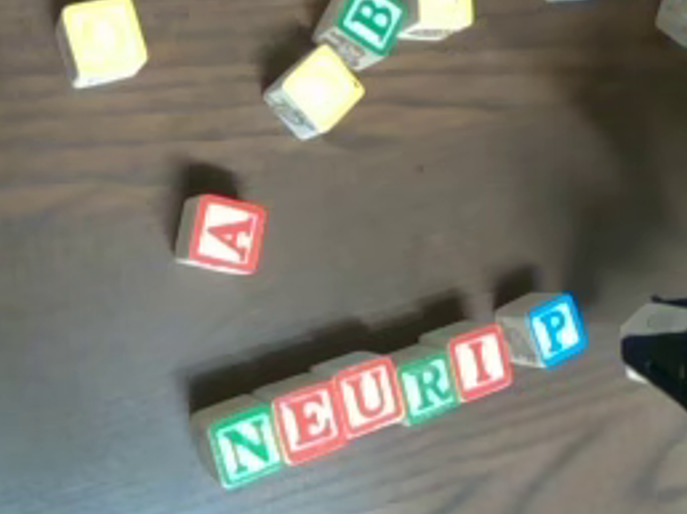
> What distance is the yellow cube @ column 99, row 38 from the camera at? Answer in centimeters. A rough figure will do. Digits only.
36
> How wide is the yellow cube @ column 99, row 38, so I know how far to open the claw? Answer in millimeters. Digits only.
32
